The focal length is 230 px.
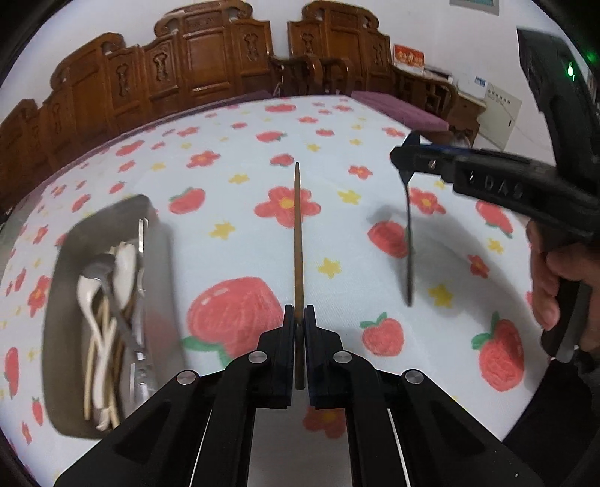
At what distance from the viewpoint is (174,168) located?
12.07 inches

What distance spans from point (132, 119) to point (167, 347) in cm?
128.4

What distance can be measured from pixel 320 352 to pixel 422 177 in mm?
328

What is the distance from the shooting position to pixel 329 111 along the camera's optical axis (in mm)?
476

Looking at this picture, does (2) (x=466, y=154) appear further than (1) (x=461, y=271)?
No

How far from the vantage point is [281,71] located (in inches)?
32.77

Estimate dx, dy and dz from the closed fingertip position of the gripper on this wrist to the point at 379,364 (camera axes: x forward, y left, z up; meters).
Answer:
(0.017, -0.059, -0.045)

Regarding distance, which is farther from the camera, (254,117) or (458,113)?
(458,113)

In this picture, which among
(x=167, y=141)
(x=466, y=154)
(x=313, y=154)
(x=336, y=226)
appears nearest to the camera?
(x=466, y=154)

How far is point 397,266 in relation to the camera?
202 mm

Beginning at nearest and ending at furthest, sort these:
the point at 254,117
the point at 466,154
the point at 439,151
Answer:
the point at 466,154
the point at 439,151
the point at 254,117

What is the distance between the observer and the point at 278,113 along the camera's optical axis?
1.494 ft

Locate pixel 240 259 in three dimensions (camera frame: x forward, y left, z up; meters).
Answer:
(0.203, 0.053, -0.004)

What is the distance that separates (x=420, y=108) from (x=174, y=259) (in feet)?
4.80

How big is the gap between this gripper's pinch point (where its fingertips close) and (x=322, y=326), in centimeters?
4.4

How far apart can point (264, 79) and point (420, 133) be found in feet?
2.75

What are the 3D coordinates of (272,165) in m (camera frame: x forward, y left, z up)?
(0.303, 0.038, 0.124)

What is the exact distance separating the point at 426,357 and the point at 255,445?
140 mm

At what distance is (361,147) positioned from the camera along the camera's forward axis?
1.155 ft

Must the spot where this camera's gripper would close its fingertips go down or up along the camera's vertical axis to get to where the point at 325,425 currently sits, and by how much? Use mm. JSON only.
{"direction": "down", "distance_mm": 78}

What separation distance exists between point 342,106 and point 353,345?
23.37 inches

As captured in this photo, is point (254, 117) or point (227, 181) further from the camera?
point (254, 117)

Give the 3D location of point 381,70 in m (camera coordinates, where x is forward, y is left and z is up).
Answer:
(1.069, -0.530, 1.200)

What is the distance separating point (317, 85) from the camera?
0.61 metres

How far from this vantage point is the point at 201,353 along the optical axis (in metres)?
0.15

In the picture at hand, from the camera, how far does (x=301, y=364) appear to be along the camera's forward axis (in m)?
0.11

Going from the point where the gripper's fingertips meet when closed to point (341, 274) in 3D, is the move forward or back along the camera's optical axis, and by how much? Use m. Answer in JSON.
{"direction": "forward", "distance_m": 0.065}
